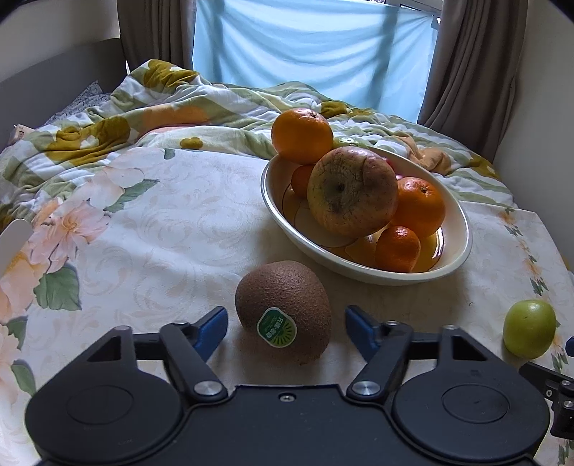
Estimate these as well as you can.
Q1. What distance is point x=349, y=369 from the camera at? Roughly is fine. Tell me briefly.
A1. 0.15 m, roughly.

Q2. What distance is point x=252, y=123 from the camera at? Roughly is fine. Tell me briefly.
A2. 0.78 m, roughly.

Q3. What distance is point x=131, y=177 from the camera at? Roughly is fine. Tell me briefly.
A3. 0.27 m, roughly.

